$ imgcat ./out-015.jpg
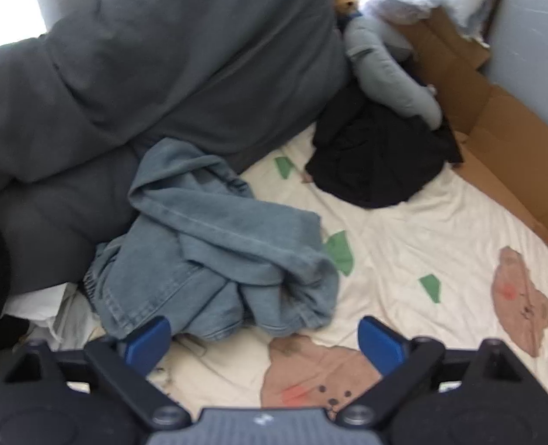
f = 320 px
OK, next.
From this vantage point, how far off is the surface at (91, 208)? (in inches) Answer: 16.7
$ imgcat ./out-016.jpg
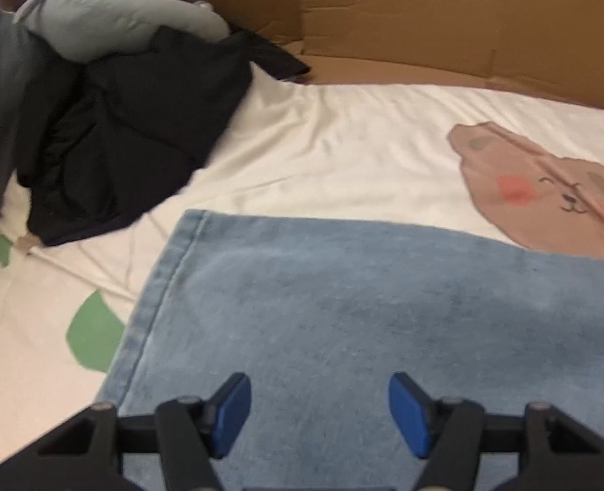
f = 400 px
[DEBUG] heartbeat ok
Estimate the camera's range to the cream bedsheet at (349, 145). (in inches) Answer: 15.0
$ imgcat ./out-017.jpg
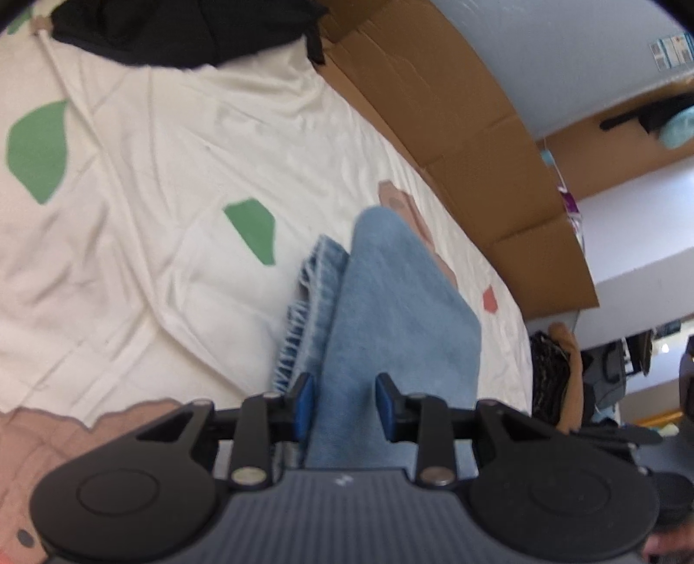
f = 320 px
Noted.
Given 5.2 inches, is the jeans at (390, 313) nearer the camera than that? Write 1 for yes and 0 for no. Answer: 0
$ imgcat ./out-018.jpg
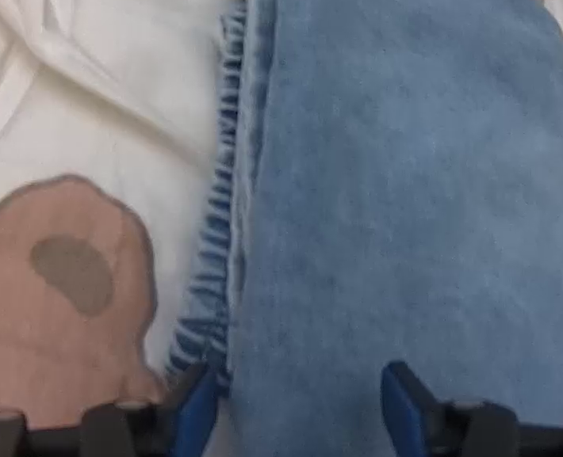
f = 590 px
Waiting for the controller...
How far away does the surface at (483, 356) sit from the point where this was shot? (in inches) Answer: 7.0
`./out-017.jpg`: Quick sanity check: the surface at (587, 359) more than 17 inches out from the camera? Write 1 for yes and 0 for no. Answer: 1
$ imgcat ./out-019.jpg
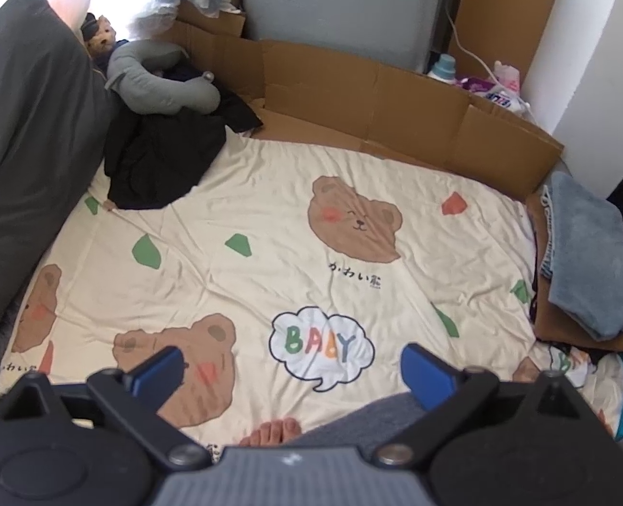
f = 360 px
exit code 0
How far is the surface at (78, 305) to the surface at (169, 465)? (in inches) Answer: 25.5
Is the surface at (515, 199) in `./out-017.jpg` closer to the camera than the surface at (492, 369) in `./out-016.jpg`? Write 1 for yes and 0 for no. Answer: 0
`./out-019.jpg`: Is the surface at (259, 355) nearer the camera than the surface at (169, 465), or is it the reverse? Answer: surface at (169, 465)
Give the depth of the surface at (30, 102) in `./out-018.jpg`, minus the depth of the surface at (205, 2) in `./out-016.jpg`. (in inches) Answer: -12.9
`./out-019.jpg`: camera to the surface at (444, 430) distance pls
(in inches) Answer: 2.6
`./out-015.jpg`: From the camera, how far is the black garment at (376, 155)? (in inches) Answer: 23.0
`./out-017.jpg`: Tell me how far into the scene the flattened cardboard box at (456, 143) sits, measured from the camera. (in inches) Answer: 19.9
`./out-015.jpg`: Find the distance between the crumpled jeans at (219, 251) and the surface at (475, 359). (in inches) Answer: 15.4
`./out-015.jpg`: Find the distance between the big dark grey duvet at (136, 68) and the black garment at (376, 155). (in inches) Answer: 17.4
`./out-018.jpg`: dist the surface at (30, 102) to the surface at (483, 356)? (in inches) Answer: 7.1
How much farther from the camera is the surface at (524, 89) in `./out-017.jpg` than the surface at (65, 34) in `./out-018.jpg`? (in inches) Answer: 8.4
